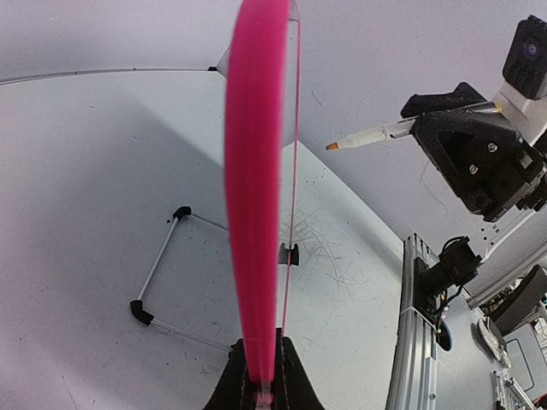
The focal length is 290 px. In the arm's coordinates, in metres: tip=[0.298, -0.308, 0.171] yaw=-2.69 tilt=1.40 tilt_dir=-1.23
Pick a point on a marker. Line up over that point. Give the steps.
Marker: at (396, 130)
Where the gripper would land: (153, 407)
Offset right in the image ≈ 0.042 m
Offset up in the image ≈ 0.101 m
Image right, in the arm's axes = (cos(yaw), sin(yaw)) = (cos(-2.69), sin(-2.69)) = (-0.900, -0.436)
Image up, in the arm's axes = (-sin(yaw), cos(yaw)) = (0.436, -0.900)
Move = offset right × image right + offset up × image up = 0.042 × (-0.900, -0.436) + 0.101 × (0.436, -0.900) = (0.006, -0.109) m
New position = tip + move = (0.298, -0.308) + (0.006, -0.109) = (0.304, -0.417) m
Length of the move = √(0.006² + (-0.109)²) = 0.109 m
Already lined up (within 0.02 m)? 0.109 ≥ 0.02, so no
